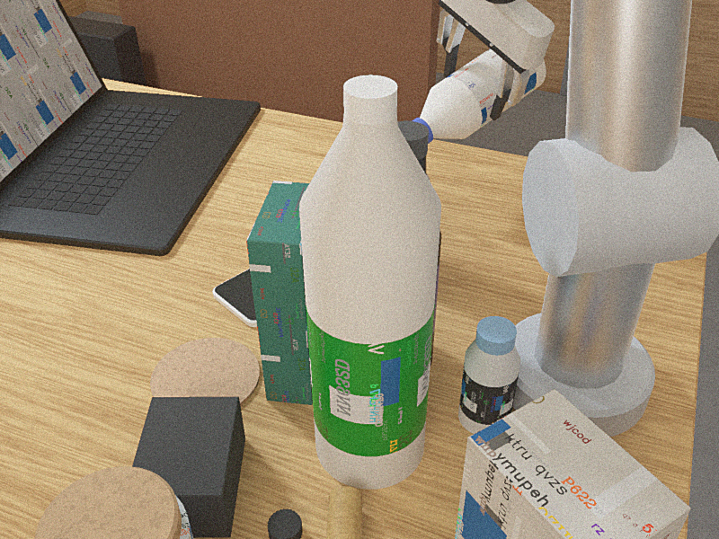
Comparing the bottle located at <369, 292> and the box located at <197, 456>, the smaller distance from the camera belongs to the bottle.
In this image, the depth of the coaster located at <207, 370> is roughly 0.67 m.
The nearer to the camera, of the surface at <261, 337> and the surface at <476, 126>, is the surface at <261, 337>.
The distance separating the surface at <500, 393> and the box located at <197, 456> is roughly 0.23 m.
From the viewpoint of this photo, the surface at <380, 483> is 0.57 m away.
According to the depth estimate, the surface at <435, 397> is 0.65 m from the camera.
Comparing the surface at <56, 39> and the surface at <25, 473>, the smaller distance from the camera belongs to the surface at <25, 473>.
